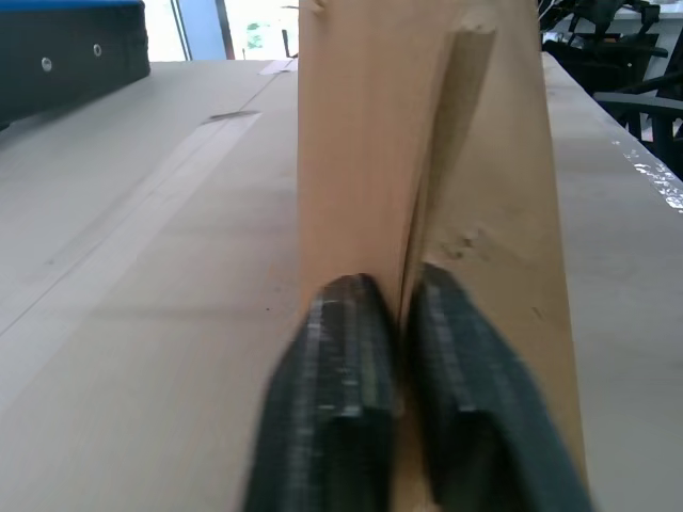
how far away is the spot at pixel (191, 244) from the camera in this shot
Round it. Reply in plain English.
I'd say 10 inches.
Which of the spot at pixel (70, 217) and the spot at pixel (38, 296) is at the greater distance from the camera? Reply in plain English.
The spot at pixel (70, 217), I'd say.
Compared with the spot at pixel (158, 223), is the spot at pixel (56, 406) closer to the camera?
Yes
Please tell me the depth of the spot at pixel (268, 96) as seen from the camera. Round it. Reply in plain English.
Somewhere near 20 inches.
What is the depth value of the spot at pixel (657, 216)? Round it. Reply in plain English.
The depth is 10 inches.
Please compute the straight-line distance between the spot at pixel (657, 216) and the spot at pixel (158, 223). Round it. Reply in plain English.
Estimated: 13 inches.
